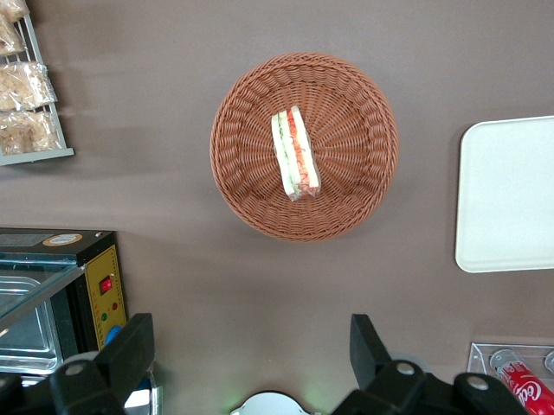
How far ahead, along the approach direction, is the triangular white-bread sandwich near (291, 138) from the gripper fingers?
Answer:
About 0.355 meters.
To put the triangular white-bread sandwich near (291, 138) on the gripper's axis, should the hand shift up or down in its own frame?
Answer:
Up.
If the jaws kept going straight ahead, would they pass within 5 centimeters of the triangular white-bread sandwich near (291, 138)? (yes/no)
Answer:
No.
